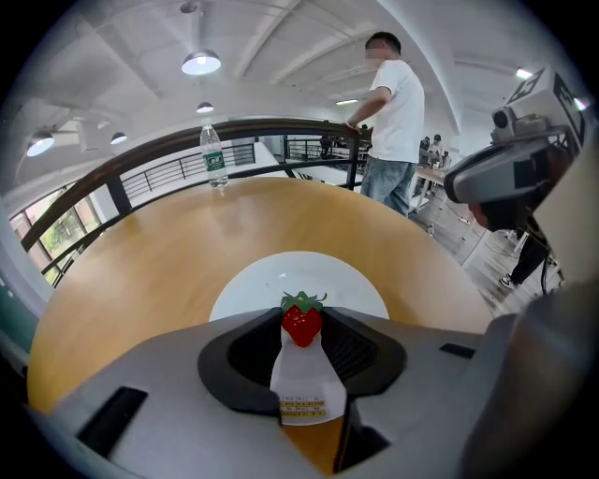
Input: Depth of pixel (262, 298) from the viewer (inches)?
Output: 4.9 in
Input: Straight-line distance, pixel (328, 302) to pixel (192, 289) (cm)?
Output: 14.9 cm
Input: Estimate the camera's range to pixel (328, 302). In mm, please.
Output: 119 mm
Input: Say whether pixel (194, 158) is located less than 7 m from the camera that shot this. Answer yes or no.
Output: yes
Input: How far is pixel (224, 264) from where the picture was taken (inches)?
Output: 6.5 in
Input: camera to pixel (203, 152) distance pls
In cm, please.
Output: 34.1 cm
